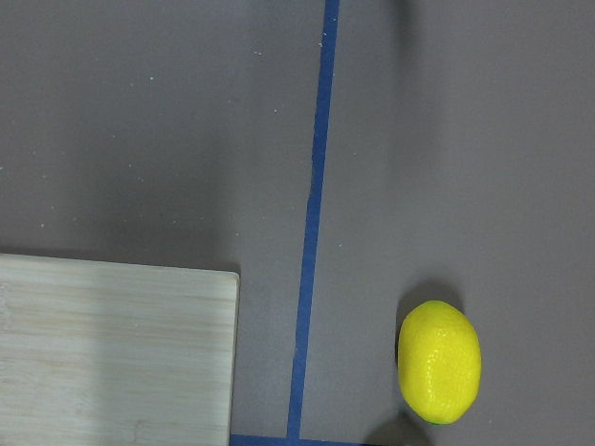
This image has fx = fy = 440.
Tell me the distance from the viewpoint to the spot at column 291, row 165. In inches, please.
Approx. 12.7 in
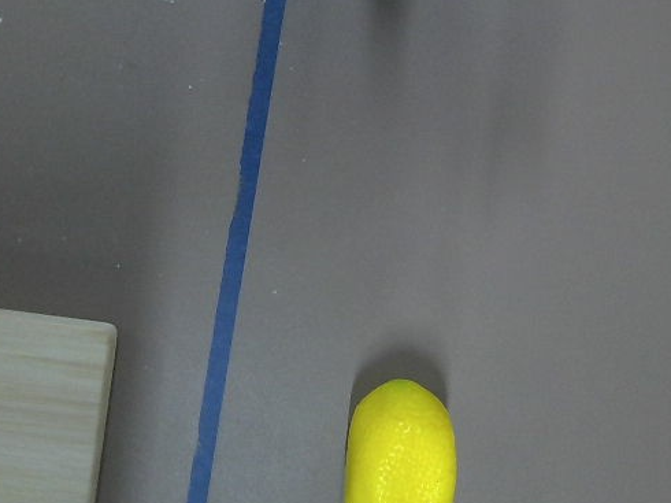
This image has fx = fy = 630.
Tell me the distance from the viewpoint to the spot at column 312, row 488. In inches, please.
Approx. 13.2 in
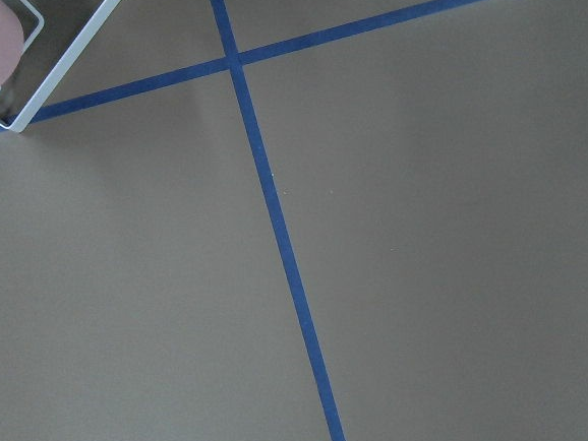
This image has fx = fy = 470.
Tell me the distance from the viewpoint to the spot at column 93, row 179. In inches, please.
Approx. 14.4 in
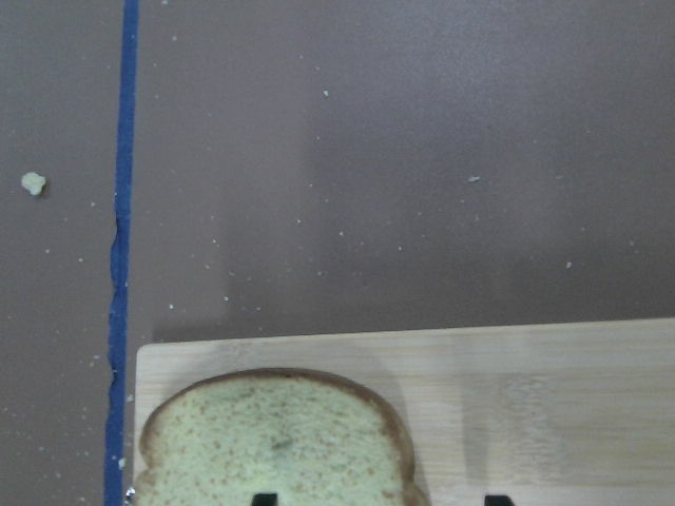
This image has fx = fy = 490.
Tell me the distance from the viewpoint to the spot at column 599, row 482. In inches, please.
Approx. 6.6 in
